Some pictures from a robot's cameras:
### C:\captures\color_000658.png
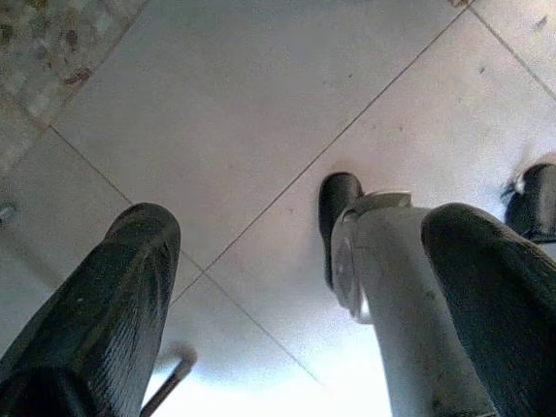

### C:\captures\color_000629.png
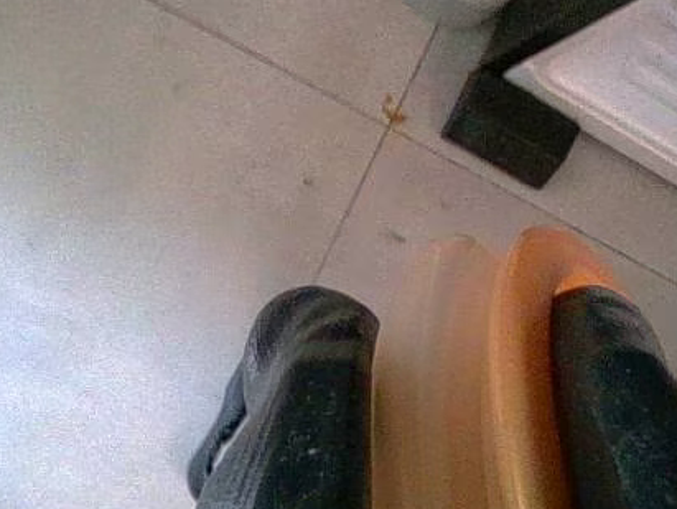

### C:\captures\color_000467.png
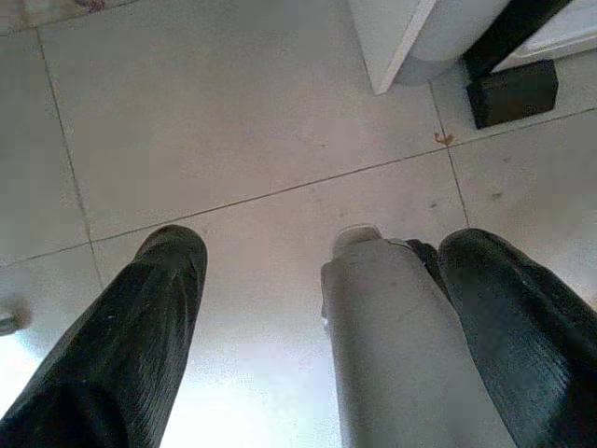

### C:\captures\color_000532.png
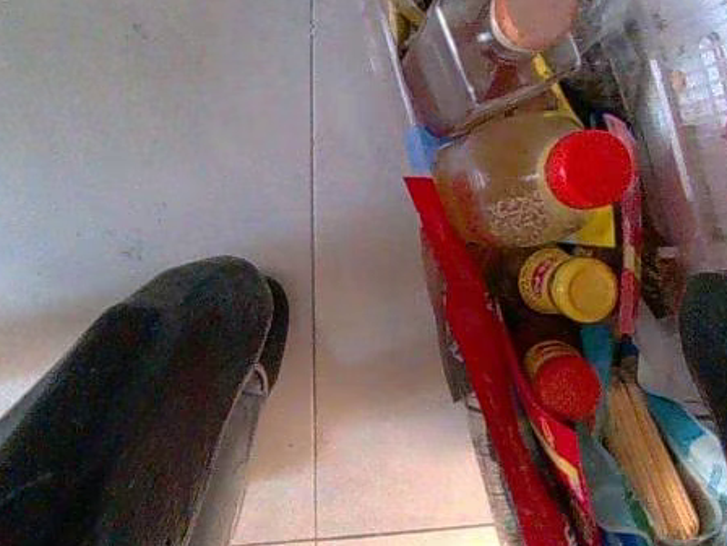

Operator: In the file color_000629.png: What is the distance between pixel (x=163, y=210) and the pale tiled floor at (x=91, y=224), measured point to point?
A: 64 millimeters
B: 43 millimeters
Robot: A
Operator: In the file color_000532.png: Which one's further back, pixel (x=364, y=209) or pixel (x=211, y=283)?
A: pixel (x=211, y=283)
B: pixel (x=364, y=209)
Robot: B
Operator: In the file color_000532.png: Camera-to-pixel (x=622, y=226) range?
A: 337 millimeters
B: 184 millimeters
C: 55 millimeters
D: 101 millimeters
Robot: A
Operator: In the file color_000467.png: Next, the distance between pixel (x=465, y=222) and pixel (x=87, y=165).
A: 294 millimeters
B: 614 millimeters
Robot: B
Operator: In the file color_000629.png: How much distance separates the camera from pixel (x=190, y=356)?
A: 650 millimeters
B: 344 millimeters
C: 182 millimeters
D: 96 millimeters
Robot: A
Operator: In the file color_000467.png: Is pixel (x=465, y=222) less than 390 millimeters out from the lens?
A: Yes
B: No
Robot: B
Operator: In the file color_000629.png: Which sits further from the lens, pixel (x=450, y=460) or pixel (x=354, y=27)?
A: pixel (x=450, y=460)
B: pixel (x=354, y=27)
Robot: B
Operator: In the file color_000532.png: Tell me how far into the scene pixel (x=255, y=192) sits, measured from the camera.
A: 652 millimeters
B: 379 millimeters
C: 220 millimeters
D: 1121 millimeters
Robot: A
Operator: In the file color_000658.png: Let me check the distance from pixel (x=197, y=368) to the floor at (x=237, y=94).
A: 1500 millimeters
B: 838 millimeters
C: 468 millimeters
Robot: C
